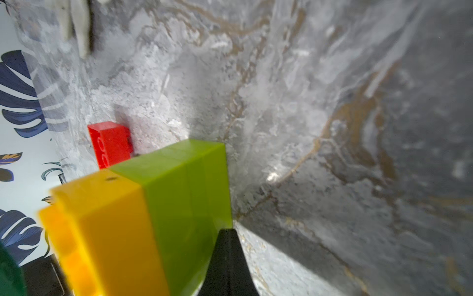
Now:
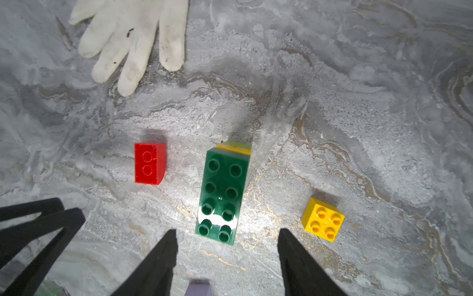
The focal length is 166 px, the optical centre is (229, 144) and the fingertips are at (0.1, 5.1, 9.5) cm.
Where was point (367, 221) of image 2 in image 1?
out of view
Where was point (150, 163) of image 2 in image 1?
[105, 153]
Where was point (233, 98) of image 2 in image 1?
[189, 41]
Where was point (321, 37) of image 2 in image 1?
out of view
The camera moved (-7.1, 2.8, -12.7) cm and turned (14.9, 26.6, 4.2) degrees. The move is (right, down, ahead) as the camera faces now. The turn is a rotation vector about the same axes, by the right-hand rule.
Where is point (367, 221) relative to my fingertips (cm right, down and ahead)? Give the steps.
In image 1: out of view, so can't triangulate
Estimated depth ≈ 19.5 cm
Right of the camera ≈ 16.3 cm
Down from the camera ≈ 8.4 cm
Offset = (right, down, depth) − fingertips = (16.3, 8.4, 19.5) − (0.1, 5.1, 9.5) = (16.2, 3.3, 10.0) cm
Between the fingers? no
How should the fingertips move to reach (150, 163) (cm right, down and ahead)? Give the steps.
In image 1: (105, 153)
Lens distortion: small
Corrected for the turn = (105, 153) rotated by (-14.9, -26.6, -4.2) degrees = (-125, 249)
Parallax in x = -125 − 150 = -275 px
Pixels from centre = -125 − 229 = -354 px
Depth = (focal length × move right − pixels from centre × move ahead) ÷ parallax = (166 × (-7.1) − (-354) × (-12.7)) ÷ (-275) = (-1178.6 − 4495.8) ÷ (-275) = -5674.4 ÷ (-275) = 20.6 cm
Right of the camera ≈ -9.8 cm
Down from the camera ≈ 2.2 cm
Offset = (right, down, depth) − fingertips = (-9.8, 2.2, 20.6) − (0.1, 5.1, 9.5) = (-9.9, -2.9, 11.1) cm
Between the fingers? no
